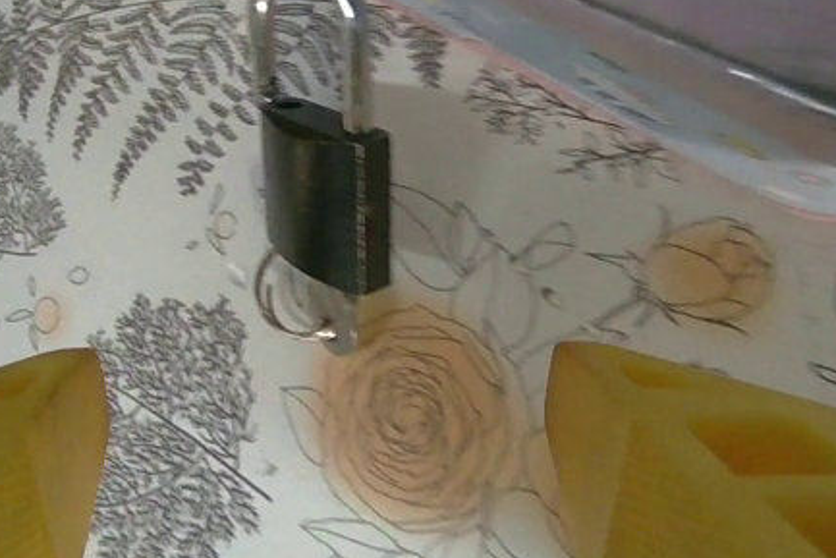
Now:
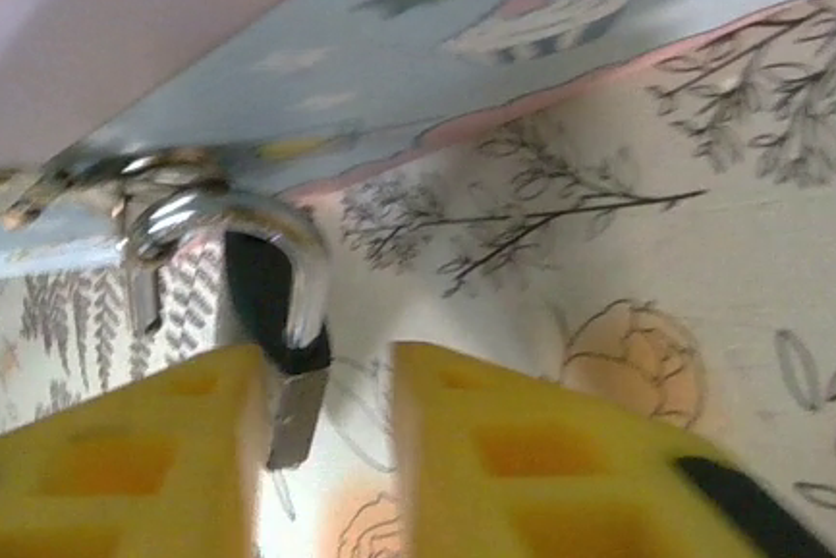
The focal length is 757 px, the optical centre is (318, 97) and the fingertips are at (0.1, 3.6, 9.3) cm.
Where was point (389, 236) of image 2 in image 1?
[519, 112]
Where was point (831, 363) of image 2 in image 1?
out of view
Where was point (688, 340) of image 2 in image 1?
[769, 257]
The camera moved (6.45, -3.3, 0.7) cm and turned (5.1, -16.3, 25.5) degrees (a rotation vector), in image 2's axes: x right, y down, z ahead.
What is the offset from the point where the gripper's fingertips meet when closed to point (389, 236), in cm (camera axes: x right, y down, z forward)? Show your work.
In image 1: (519, 112)
Lens distortion: small
With the camera's turn undone = (519, 112) rotated by (-5.1, 16.3, -25.5) degrees = (769, 33)
Shift in x = 769 − 389 = 380 px
Pixels from centre = 769 − 318 = 451 px
Depth = (focal length × move right − pixels from centre × move ahead) / shift = (757 × 6.45 − 451 × 0.7) / 380 = (4882.65 − 315.7) / 380 = 4566.95 / 380 = 12.0 cm
Right of the camera = (x − centre x) × depth / focal length = (389 − 318) × 12.0 / 757 = 1.1 cm
Down from the camera = (y − centre y) × depth / focal length = (236 − 97) × 12.0 / 757 = 2.2 cm
Offset = (right, down, depth) − fingertips = (1.1, 2.2, 12.0) − (0.1, 3.6, 9.3) = (1.0, -1.4, 2.7) cm
Between the fingers? no
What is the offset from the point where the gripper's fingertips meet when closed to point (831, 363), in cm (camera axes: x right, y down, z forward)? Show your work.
In image 1: out of view, so can't triangulate
Depth by eye ≈ 7.3 cm
Right of the camera = (x − centre x) × depth / focal length = (831 − 318) × 7.3 / 757 = 4.9 cm
Down from the camera = (y − centre y) × depth / focal length = (363 − 97) × 7.3 / 757 = 2.6 cm
Offset = (right, down, depth) − fingertips = (4.9, 2.6, 7.3) − (0.1, 3.6, 9.3) = (4.8, -1.0, -2.0) cm
Between the fingers? maybe
